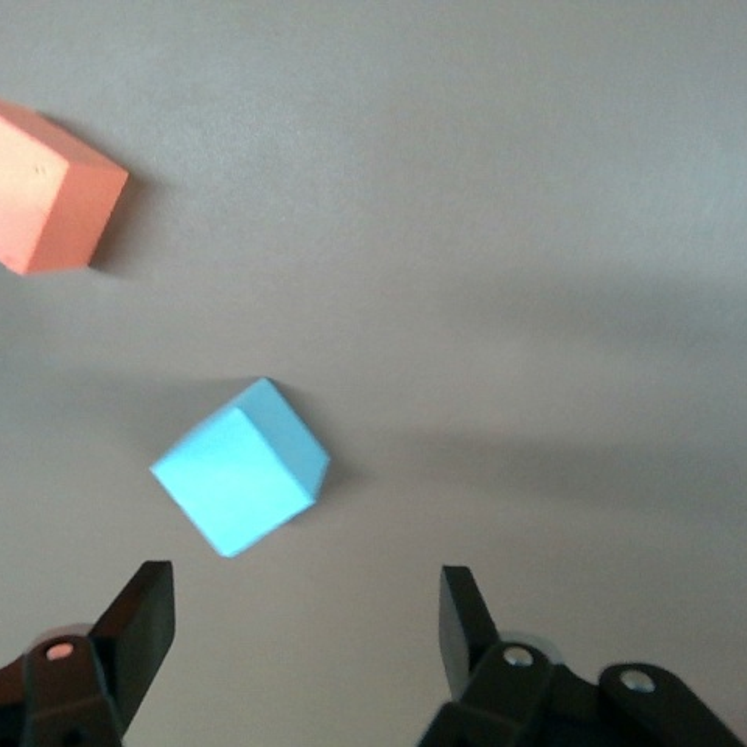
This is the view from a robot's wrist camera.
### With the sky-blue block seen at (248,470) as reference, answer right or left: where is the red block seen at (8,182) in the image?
left

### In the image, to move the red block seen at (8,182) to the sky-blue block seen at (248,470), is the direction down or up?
down

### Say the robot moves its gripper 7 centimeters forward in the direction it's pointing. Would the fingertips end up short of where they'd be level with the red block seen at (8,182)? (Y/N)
Y

